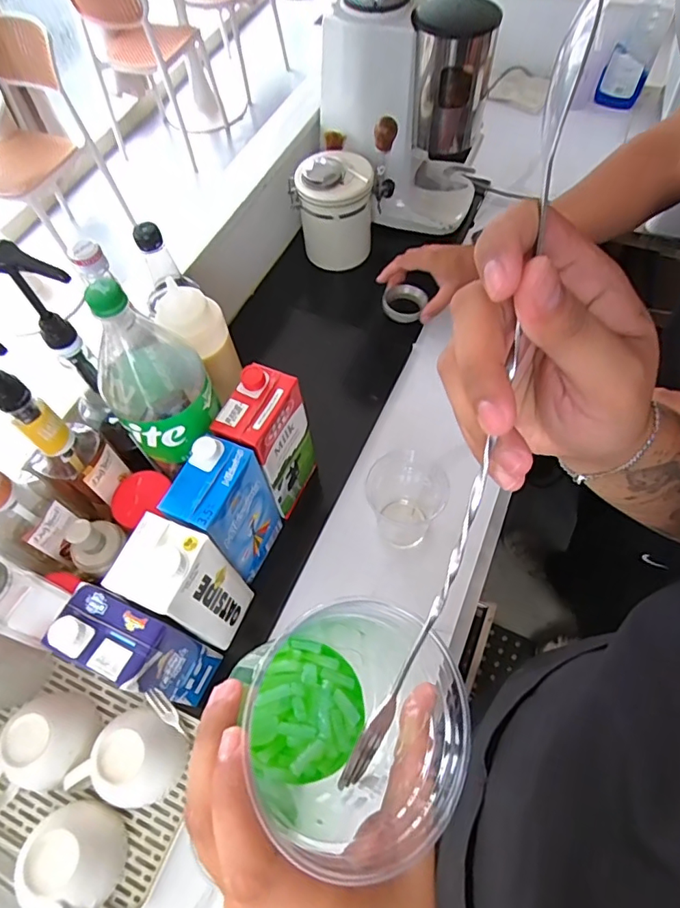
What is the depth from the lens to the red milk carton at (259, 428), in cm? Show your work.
Edge pixels: (252, 363), (285, 520)
Actual size across the line of sight ≈ 19.4 cm
Size in pixels = √((285 − 252)² + (520 − 363)²) = 160 px
Focal length ≈ 520 px
Distance from the camera = focal length × actual size ÷ size in pixels = 520 × 19.4 ÷ 160 = 63.0 cm
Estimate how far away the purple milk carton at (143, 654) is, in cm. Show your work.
Edge pixels: (60, 611), (209, 689)
Actual size across the line of sight ≈ 16.8 cm
Size in pixels = √((209 − 60)² + (689 − 611)²) = 168 px
Distance from the camera = focal length × actual size ÷ size in pixels = 520 × 16.8 ÷ 168 = 52.0 cm
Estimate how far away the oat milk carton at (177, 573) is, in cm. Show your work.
Edge pixels: (124, 545), (247, 611)
Actual size across the line of sight ≈ 14.6 cm
Size in pixels = √((247 − 124)² + (611 − 545)²) = 140 px
Distance from the camera = focal length × actual size ÷ size in pixels = 520 × 14.6 ÷ 140 = 54.2 cm
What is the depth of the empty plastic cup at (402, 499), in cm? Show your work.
Edge pixels: (407, 450), (407, 549)
Actual size across the line of sight ≈ 12.8 cm
Size in pixels = 549 − 450 = 99 px
Distance from the camera = focal length × actual size ÷ size in pixels = 520 × 12.8 ÷ 99 = 67.2 cm
